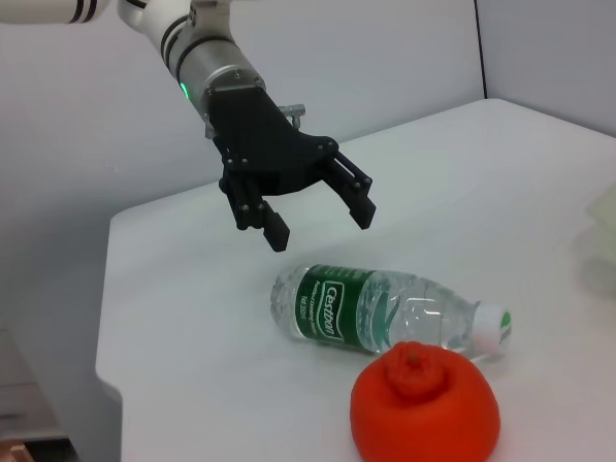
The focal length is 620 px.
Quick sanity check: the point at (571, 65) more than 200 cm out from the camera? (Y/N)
N
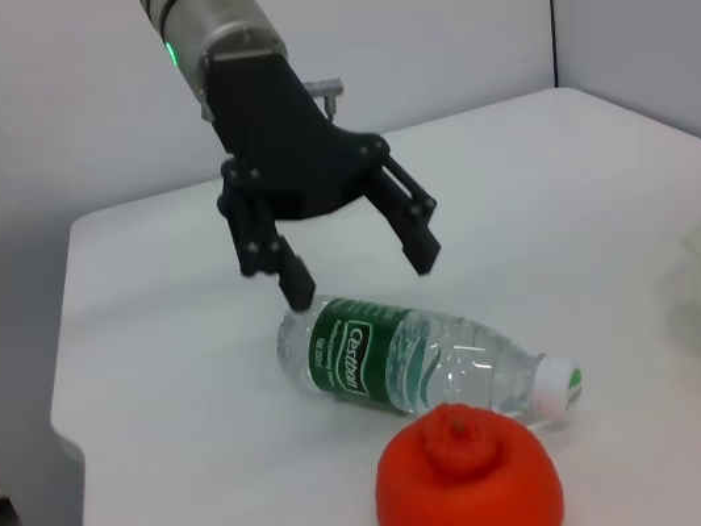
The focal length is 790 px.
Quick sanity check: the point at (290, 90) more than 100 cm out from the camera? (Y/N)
N
